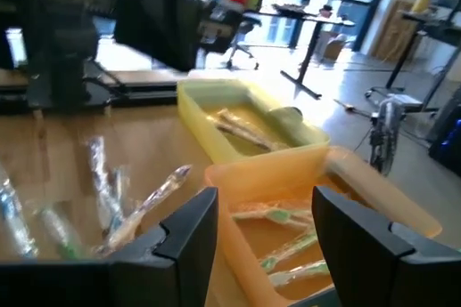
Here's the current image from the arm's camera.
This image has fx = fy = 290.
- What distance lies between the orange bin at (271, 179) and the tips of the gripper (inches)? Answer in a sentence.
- From the end effector fingertips to the orange bin at (271, 179) it is 12.6 inches.
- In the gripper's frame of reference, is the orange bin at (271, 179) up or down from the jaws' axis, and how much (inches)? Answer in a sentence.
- The up/down move of the end effector in its own frame that lines it up with the orange bin at (271, 179) is 5.5 inches down.
